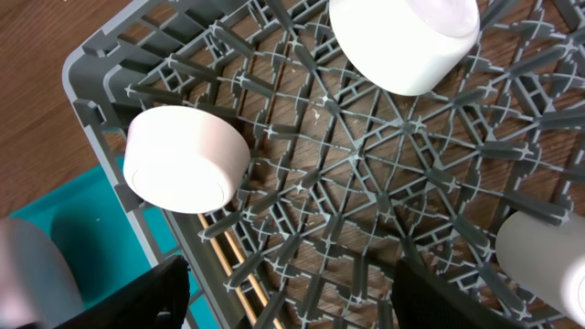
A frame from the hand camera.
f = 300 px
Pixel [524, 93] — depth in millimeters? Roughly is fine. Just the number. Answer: 267
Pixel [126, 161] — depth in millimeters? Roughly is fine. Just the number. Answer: 251
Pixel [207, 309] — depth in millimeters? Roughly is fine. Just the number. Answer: 383
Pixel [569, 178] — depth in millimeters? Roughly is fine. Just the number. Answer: 263
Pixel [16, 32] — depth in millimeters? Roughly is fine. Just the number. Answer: 440
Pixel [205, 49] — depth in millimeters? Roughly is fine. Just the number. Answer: 358
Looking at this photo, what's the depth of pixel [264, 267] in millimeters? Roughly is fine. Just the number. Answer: 357
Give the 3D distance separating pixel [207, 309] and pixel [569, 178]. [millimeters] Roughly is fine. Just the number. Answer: 416
